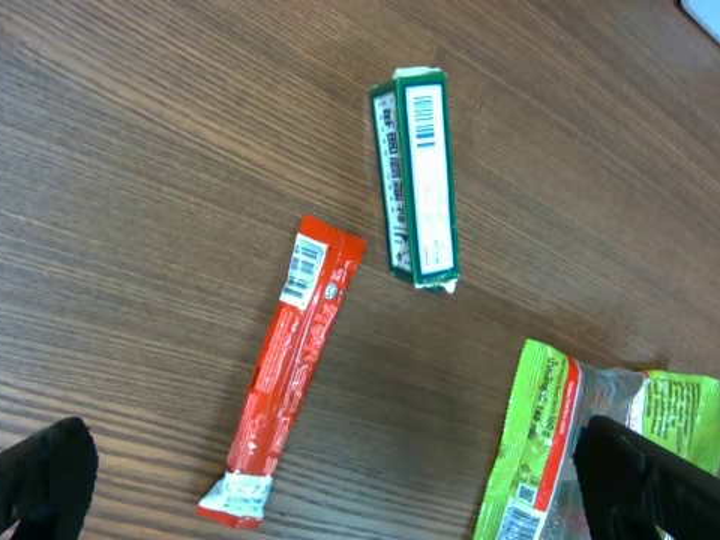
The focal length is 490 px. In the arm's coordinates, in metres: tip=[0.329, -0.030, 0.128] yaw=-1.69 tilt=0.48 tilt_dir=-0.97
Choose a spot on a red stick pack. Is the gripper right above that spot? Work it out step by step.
Red stick pack: pixel (329, 248)
Where the gripper would land: (226, 300)
Gap right in the picture ≈ 0.050 m
Gap up in the picture ≈ 0.023 m
Picture right, in the arm's axes = (cos(yaw), sin(yaw)) = (cos(-1.69), sin(-1.69)) = (-0.119, -0.993)
Picture up, in the arm's axes = (-sin(yaw), cos(yaw)) = (0.993, -0.119)
Move = gap right · picture right + gap up · picture up = 0.050 · (-0.119, -0.993) + 0.023 · (0.993, -0.119) = (0.017, -0.052) m
Goal = tip + move = (0.329, -0.030) + (0.017, -0.052) = (0.346, -0.082) m
Length of the move = √(0.017² + (-0.052)²) = 0.055 m
Lined up (within 0.02 m)? 0.055 ≥ 0.02, so no
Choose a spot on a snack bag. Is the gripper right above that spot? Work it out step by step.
Snack bag: pixel (672, 405)
Where the gripper would land: (226, 300)
Gap right in the picture ≈ 0.299 m
Gap up in the picture ≈ -0.093 m
Picture right, in the arm's axes = (cos(yaw), sin(yaw)) = (cos(-1.69), sin(-1.69)) = (-0.119, -0.993)
Picture up, in the arm's axes = (-sin(yaw), cos(yaw)) = (0.993, -0.119)
Move = gap right · picture right + gap up · picture up = 0.299 · (-0.119, -0.993) + (-0.093) · (0.993, -0.119) = (-0.128, -0.286) m
Goal = tip + move = (0.329, -0.030) + (-0.128, -0.286) = (0.201, -0.316) m
Length of the move = √((-0.128)² + (-0.286)²) = 0.313 m
Lined up (within 0.02 m)? 0.313 ≥ 0.02, so no
